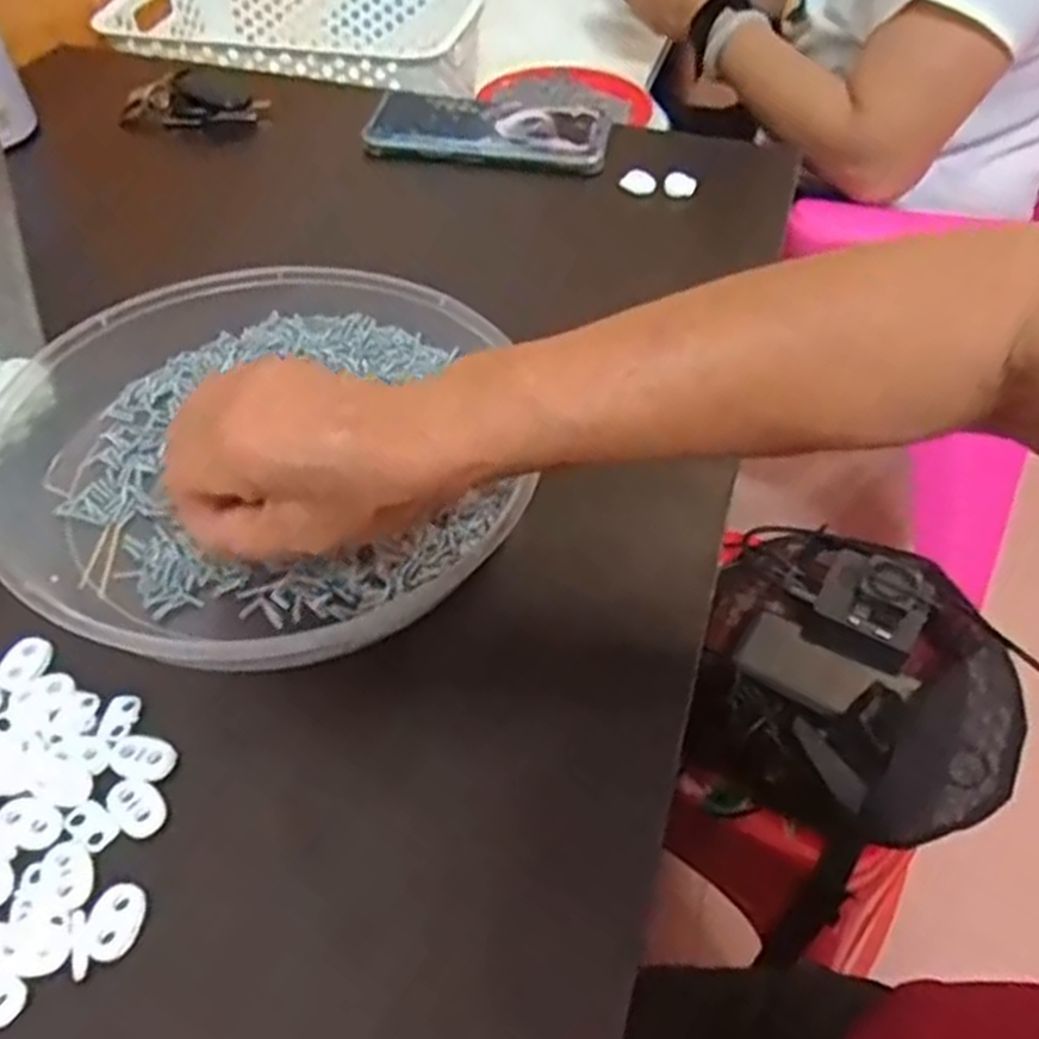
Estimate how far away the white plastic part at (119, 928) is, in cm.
28.9
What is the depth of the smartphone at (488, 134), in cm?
64.4
